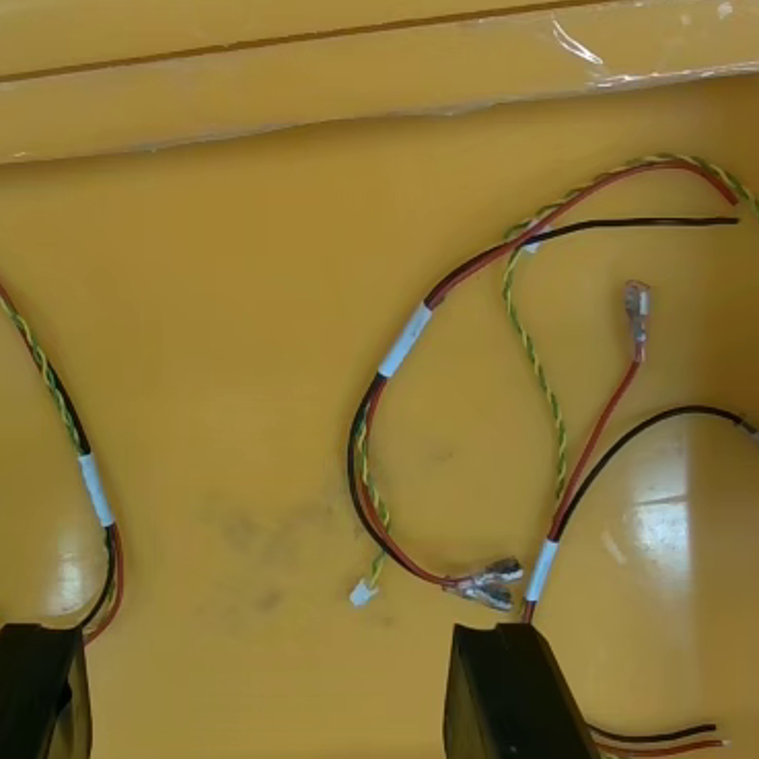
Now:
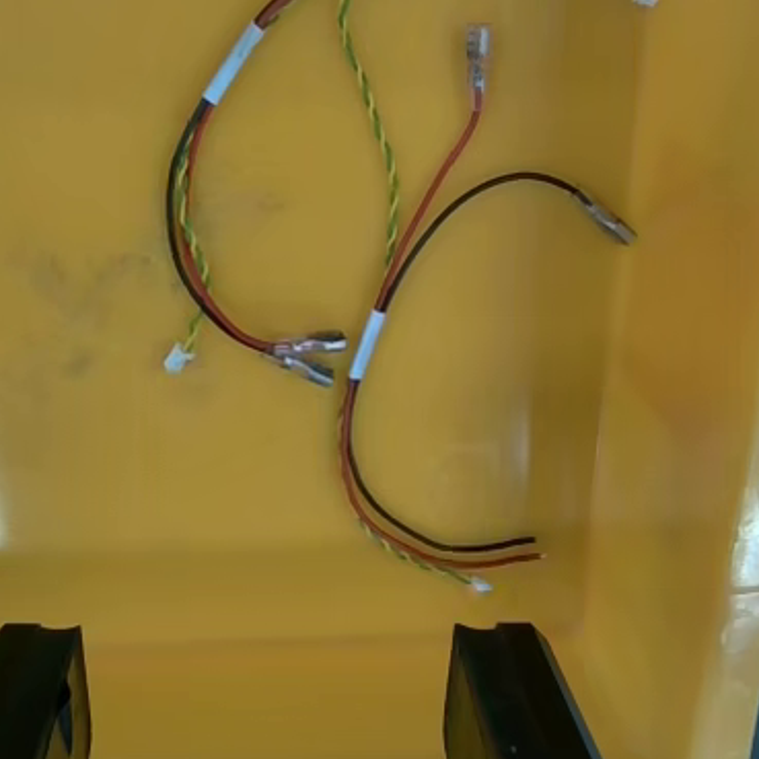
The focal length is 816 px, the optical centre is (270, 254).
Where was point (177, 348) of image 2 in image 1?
[362, 584]
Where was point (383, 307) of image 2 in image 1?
[556, 537]
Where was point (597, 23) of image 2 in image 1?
[751, 271]
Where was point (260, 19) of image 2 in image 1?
[429, 301]
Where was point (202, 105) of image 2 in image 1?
[377, 379]
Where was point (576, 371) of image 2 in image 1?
[747, 576]
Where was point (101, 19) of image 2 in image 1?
[280, 312]
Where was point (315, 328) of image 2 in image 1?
[492, 558]
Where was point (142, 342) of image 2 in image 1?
[328, 580]
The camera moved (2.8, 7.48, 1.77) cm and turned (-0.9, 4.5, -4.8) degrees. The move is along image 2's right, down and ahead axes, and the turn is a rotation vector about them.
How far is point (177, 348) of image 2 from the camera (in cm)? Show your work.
In image 1: (362, 584)
Lens distortion: small
With the camera's turn undone = (362, 584) rotated by (0.9, -4.5, 4.8) degrees = (270, 572)
Parallax in y = 572 - 348 = 224 px
Pixels from centre = 572 - 254 = 318 px
Depth = (focal length * move down - pixels from centre * move ahead) / parallax = (816 * 7.48 - 318 * 1.77) / 224 = (6103.68 - 562.86) / 224 = 5540.82 / 224 = 24.7 cm
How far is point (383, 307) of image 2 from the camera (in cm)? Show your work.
In image 1: (556, 537)
Lens distortion: small
With the camera's turn undone = (556, 537) rotated by (0.9, -4.5, 4.8) degrees = (461, 536)
Parallax in y = 536 - 307 = 229 px
Pixels from centre = 536 - 254 = 282 px
Depth = (focal length * move down - pixels from centre * move ahead) / parallax = (816 * 7.48 - 282 * 1.77) / 229 = (6103.68 - 499.14) / 229 = 5604.54 / 229 = 24.5 cm
